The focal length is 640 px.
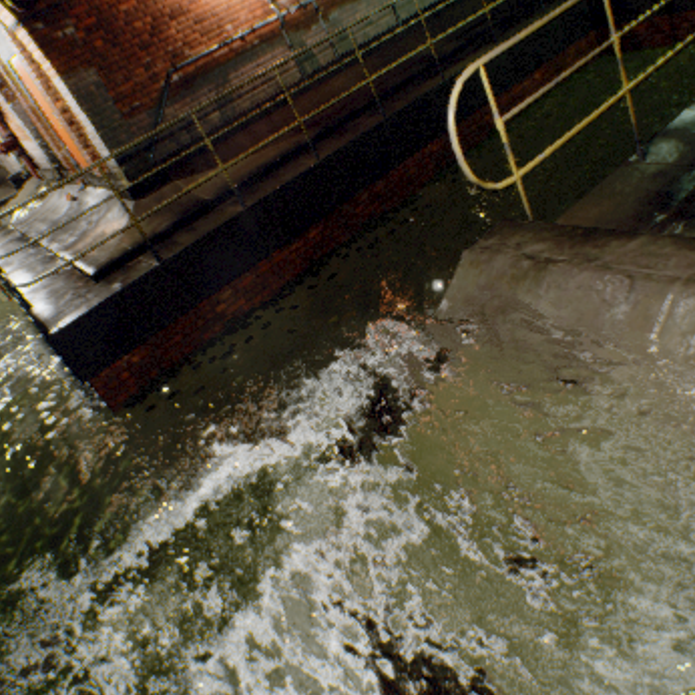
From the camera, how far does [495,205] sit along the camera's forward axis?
10.5m

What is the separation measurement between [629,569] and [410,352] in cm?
192

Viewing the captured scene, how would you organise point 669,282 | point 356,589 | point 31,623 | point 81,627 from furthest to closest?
point 31,623
point 81,627
point 356,589
point 669,282

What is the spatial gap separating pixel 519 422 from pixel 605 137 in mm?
10374

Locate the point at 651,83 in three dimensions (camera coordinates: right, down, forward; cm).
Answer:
(534, -463, 1059)

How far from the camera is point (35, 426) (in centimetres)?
1832

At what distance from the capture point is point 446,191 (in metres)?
9.87

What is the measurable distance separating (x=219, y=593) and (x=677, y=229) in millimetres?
8246

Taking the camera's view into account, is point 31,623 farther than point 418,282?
Yes

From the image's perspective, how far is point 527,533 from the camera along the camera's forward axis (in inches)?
108

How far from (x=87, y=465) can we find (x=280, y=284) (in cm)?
853

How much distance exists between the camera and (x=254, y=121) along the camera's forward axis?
10.2 metres

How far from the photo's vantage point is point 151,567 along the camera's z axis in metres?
11.1

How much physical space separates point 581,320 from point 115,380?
19.9ft

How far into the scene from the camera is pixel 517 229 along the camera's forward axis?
4.01m

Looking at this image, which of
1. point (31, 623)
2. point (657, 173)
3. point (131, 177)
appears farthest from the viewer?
point (31, 623)

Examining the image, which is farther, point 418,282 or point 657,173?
point 418,282

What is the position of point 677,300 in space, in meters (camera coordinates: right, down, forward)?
(1.54, -0.23, 2.88)

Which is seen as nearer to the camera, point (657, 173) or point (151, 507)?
point (657, 173)

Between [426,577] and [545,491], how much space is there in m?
0.69

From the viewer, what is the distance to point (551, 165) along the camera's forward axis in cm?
1100

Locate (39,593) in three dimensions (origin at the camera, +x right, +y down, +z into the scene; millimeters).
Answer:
(-5645, 4476, 12674)

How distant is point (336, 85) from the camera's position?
10501mm
